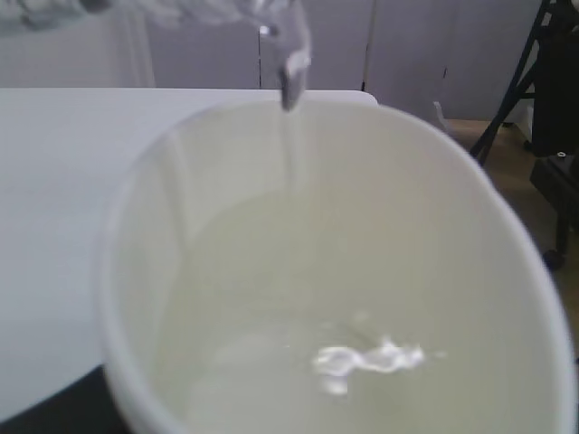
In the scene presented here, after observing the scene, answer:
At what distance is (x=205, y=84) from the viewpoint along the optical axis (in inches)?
60.50

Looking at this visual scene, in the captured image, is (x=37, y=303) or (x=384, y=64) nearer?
(x=37, y=303)

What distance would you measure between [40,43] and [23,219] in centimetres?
69.3

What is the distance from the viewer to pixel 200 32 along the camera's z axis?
4.717 ft

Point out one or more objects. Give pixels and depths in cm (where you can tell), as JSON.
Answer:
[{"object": "cup", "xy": [298, 299]}, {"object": "dark stand", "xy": [543, 108], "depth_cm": 127.8}]

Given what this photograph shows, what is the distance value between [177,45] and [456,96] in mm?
1056

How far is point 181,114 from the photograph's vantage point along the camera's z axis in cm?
54.4

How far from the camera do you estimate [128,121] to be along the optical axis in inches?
20.68

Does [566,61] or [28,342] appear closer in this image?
[28,342]

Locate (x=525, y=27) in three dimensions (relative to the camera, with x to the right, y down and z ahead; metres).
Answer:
(0.843, -0.626, 1.608)

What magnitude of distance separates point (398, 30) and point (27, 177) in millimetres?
1390

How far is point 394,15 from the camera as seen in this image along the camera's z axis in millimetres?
1501

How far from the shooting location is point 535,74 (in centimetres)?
128.8

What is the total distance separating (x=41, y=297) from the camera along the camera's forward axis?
1.010ft

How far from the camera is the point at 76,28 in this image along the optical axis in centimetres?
103.7

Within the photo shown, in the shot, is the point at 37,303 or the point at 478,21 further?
the point at 478,21

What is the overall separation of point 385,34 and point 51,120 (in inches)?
50.16

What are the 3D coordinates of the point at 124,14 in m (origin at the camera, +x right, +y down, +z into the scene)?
(-0.463, -0.525, 1.257)
